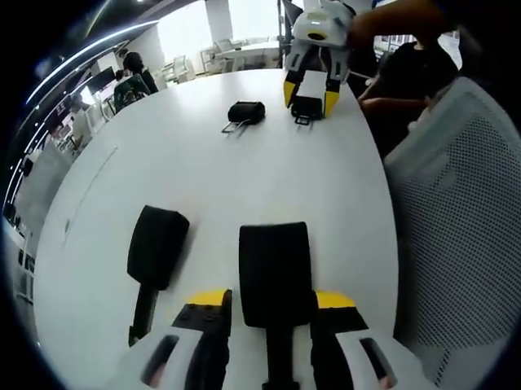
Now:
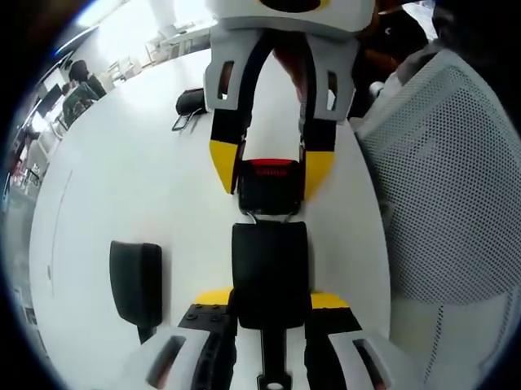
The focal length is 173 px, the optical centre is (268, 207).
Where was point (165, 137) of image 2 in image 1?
[212, 136]
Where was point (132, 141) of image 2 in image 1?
[182, 134]
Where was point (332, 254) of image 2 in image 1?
[345, 259]
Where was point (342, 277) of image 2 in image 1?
[352, 283]
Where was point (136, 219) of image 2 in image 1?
[172, 197]
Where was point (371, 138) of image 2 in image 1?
[396, 165]
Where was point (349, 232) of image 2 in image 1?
[364, 243]
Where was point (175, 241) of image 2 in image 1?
[204, 221]
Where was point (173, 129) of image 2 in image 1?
[222, 131]
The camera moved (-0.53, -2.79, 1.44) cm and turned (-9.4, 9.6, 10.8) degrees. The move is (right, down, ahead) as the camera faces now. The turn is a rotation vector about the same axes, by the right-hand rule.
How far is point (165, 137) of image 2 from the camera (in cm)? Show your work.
In image 1: (212, 136)
Lens distortion: too large to triangulate
Depth by eye: about 17.9 cm
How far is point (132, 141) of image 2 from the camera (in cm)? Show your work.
In image 1: (182, 134)
Lens distortion: too large to triangulate
Depth by eye: about 18.0 cm
